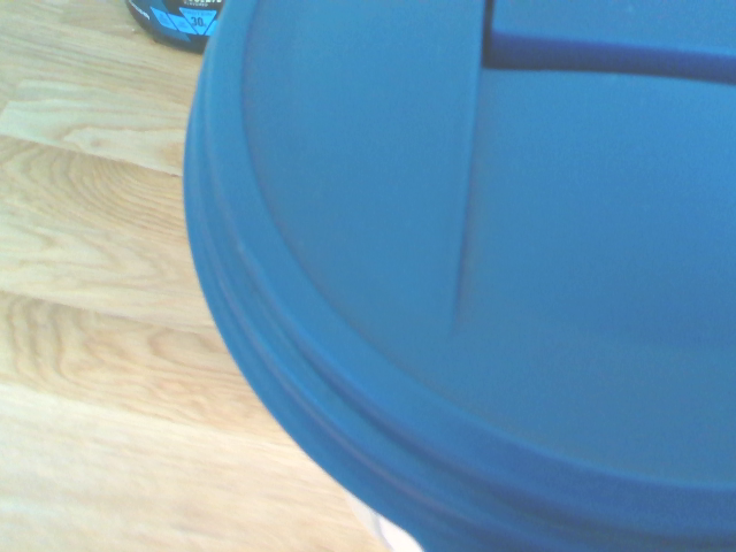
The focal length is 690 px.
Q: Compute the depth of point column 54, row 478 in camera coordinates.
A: Roughly 36.4 cm.
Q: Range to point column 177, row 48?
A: Maybe 50.3 cm.
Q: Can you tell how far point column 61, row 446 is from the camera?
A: Looks like 37.1 cm.
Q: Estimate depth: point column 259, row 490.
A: Looks like 37.1 cm.
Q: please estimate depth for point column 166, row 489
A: Point column 166, row 489 sits about 36.7 cm away.
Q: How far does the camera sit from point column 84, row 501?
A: The camera is 36.1 cm from point column 84, row 501.
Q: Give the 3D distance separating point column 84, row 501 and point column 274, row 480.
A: Just about 9.6 cm.
